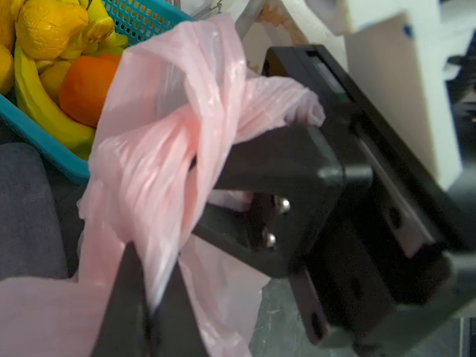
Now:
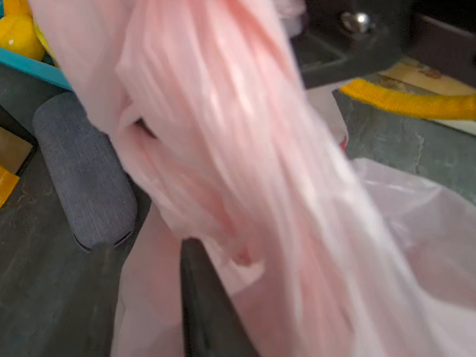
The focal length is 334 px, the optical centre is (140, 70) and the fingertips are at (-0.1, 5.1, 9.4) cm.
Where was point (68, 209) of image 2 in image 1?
[0, 273]
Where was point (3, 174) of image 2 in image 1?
out of view
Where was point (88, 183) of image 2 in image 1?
[27, 251]
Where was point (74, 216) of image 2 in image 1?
[5, 281]
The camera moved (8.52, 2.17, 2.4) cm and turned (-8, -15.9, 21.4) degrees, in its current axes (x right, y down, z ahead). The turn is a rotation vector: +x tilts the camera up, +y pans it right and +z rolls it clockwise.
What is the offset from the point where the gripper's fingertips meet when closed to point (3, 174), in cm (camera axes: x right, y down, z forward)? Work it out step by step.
Match in image 1: out of view, so can't triangulate
Depth by eye ≈ 29.4 cm
Right of the camera ≈ -12.1 cm
Down from the camera ≈ 8.6 cm
From the fingertips = (right, down, depth) − fingertips = (-12.1, 8.6, 29.4) − (-0.1, 5.1, 9.4) = (-12.0, 3.5, 20.0) cm
Between the fingers? no
